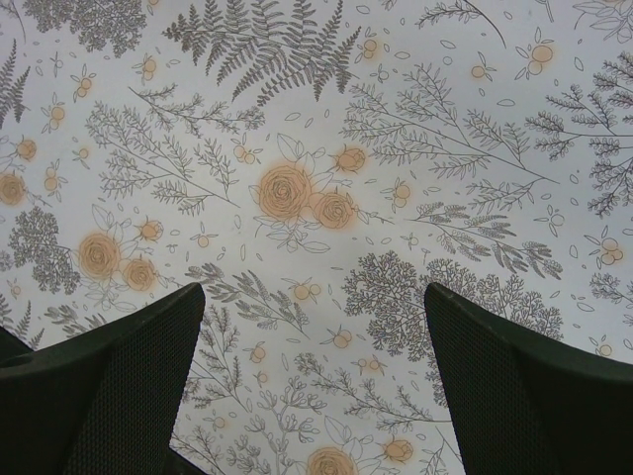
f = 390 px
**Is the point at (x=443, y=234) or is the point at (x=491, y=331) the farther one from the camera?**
the point at (x=443, y=234)

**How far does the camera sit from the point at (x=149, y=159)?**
31.6 cm

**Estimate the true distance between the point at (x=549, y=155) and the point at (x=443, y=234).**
8.8 cm

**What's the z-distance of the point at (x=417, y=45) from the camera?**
27.5 cm

